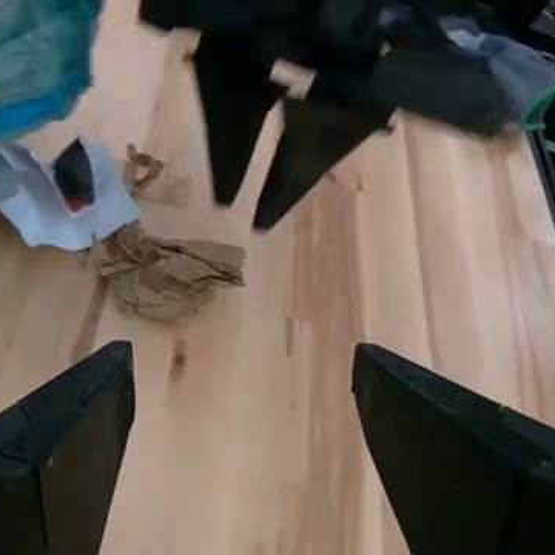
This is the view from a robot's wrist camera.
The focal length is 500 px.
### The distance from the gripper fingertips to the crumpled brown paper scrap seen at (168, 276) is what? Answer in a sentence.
The gap between the jaw tips and the crumpled brown paper scrap seen at (168, 276) is about 189 millimetres.

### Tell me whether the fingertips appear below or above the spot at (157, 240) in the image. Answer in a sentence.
In the image, the fingertips are below the spot at (157, 240).

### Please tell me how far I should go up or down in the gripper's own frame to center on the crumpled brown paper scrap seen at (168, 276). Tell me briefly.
Move 42 millimetres down.

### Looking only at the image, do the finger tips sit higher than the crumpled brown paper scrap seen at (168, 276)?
No.

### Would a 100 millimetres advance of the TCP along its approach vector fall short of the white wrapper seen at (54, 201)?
Yes.

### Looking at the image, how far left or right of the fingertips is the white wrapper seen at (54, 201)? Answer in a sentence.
Laterally, the white wrapper seen at (54, 201) lies away from the gripper tips by 106 millimetres to the left.

